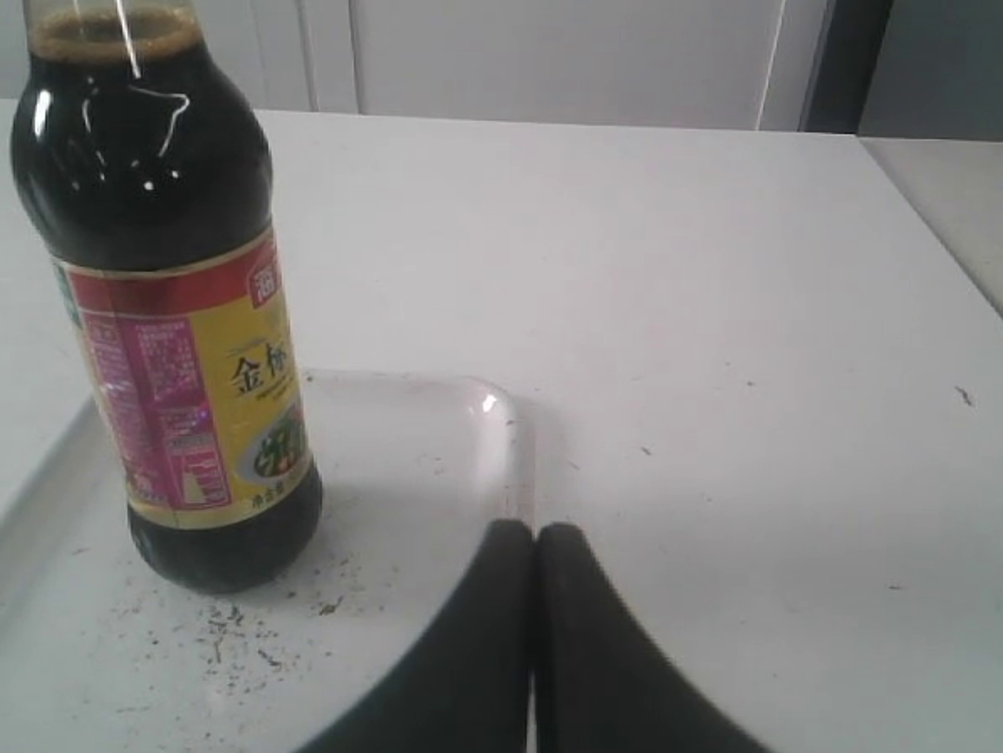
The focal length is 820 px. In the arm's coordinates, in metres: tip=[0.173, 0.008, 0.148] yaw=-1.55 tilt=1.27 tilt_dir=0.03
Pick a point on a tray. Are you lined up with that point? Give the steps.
Tray: pixel (421, 433)
Where the gripper would land if it went straight down: below the image
Offset right in the image ≈ -0.050 m
Offset up in the image ≈ 0.201 m
Image right, in the arm's axes = (cos(yaw), sin(yaw)) = (cos(-1.55), sin(-1.55)) = (0.021, -1.000)
Image up, in the arm's axes = (-sin(yaw), cos(yaw)) = (1.000, 0.021)
Move = offset right * image right + offset up * image up = -0.050 * (0.021, -1.000) + 0.201 * (1.000, 0.021) = (0.200, 0.054) m
Target = tip + move = (0.173, 0.008) + (0.200, 0.054) = (0.373, 0.062) m
Length of the move = sqrt(0.200^2 + 0.054^2) = 0.207 m
Lined up (within 0.02 m)? 0.207 >= 0.02, so no
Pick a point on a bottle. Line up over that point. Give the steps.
Bottle: pixel (166, 316)
Where the gripper would land if it went straight down: below the image
Offset right in the image ≈ -0.101 m
Offset up in the image ≈ 0.115 m
Image right, in the arm's axes = (cos(yaw), sin(yaw)) = (cos(-1.55), sin(-1.55)) = (0.021, -1.000)
Image up, in the arm's axes = (-sin(yaw), cos(yaw)) = (1.000, 0.021)
Move = offset right * image right + offset up * image up = -0.101 * (0.021, -1.000) + 0.115 * (1.000, 0.021) = (0.113, 0.103) m
Target = tip + move = (0.173, 0.008) + (0.113, 0.103) = (0.286, 0.111) m
Length of the move = sqrt(0.113^2 + 0.103^2) = 0.153 m
Lined up already (within 0.02 m)? 0.153 >= 0.02, so no
